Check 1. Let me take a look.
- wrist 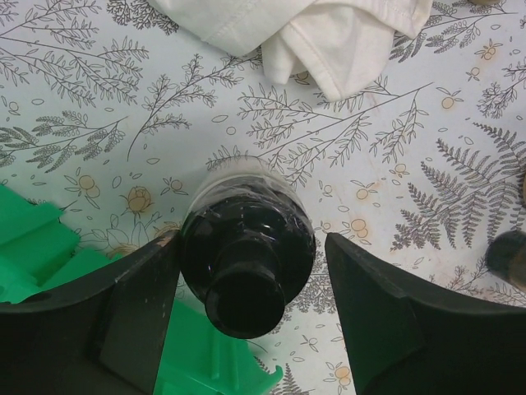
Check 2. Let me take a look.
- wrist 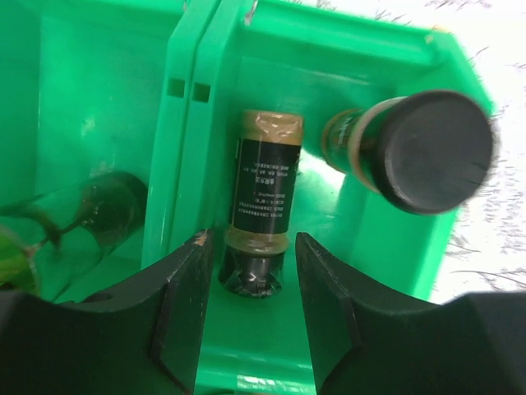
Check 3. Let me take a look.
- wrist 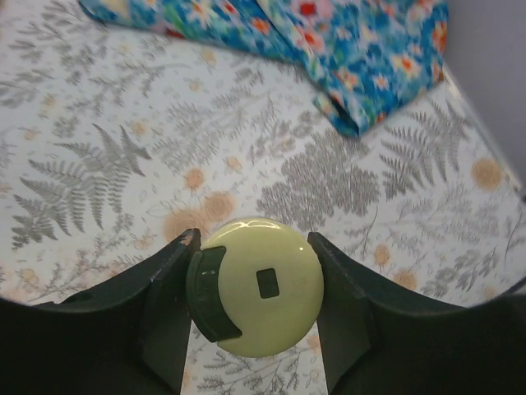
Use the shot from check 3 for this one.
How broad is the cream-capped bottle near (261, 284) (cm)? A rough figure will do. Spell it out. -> five centimetres
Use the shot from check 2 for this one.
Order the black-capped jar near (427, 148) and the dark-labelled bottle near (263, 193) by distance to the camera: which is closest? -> the black-capped jar
